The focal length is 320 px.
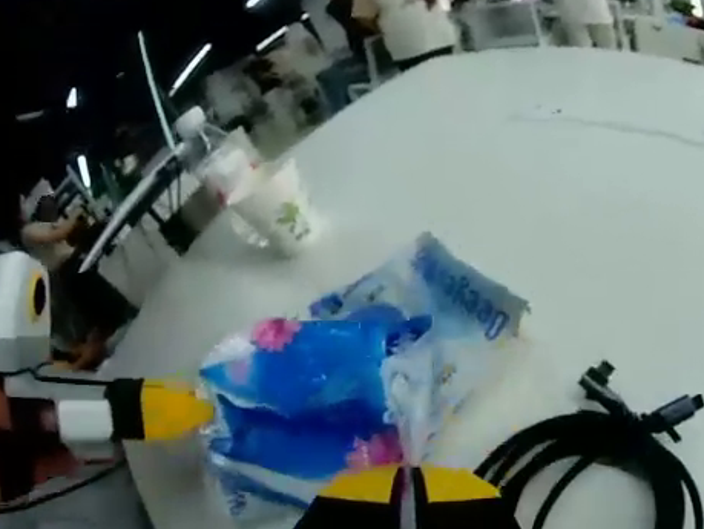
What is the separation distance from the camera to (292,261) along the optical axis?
312 mm

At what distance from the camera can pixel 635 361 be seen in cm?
10.8

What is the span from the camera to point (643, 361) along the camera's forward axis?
10.5cm

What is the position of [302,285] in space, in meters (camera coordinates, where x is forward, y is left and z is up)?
(0.273, 0.042, -0.018)

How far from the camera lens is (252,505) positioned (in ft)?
0.45

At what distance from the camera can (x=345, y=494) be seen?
73 mm

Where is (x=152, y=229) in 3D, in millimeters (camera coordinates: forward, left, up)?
(1430, 1020, 212)

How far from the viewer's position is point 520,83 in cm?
43.8

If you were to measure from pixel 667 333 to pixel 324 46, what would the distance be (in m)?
3.54

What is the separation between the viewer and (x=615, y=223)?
169 millimetres

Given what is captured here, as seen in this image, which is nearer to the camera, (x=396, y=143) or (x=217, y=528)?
(x=217, y=528)

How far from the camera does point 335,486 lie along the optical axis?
77 mm

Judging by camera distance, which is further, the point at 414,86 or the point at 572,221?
the point at 414,86

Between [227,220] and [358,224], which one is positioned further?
[227,220]

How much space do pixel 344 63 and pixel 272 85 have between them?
4.190 feet

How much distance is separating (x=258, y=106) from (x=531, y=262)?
446.3 centimetres

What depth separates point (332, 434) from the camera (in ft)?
0.45

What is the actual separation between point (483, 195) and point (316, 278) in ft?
0.51

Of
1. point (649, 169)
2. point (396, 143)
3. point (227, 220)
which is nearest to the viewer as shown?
point (649, 169)

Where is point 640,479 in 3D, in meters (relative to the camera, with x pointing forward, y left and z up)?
(0.071, -0.117, -0.086)

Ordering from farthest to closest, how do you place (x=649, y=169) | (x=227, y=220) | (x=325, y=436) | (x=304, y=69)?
(x=304, y=69) > (x=227, y=220) > (x=649, y=169) > (x=325, y=436)

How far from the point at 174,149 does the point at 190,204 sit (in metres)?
1.29

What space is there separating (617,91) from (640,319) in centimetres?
42.5
